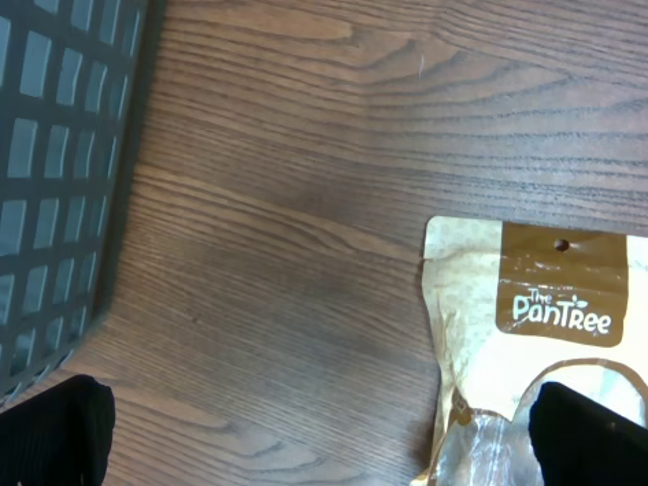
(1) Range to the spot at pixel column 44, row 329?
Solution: 244 millimetres
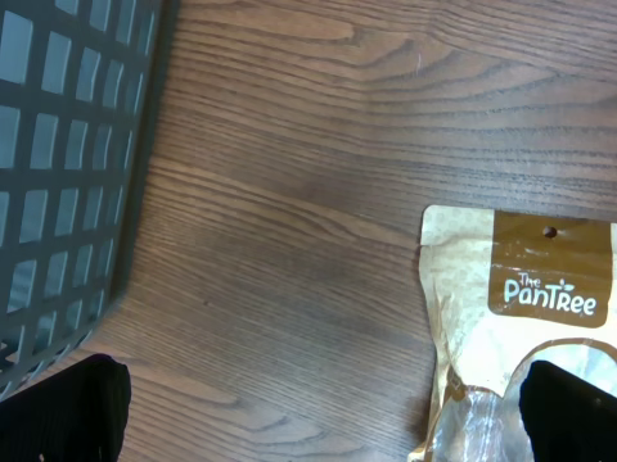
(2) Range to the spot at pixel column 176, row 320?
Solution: 329 millimetres
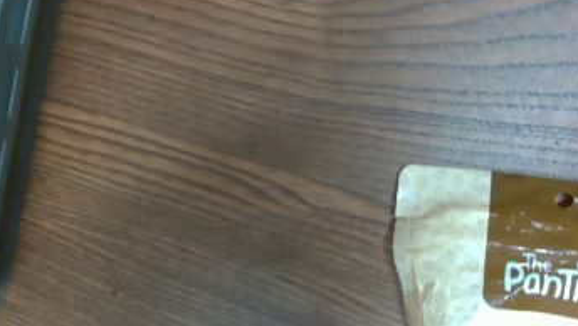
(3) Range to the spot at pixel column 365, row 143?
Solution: 286 millimetres
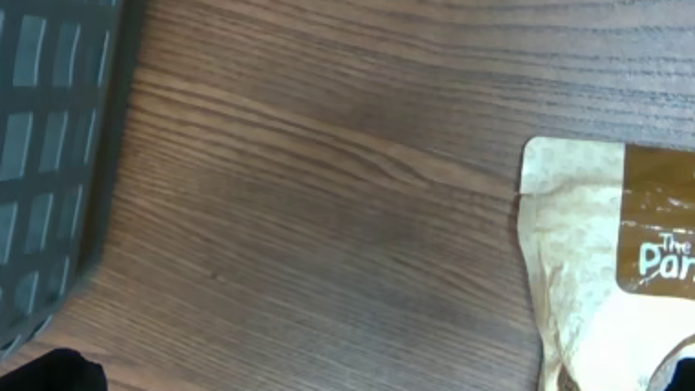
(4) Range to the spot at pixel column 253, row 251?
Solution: 319 millimetres
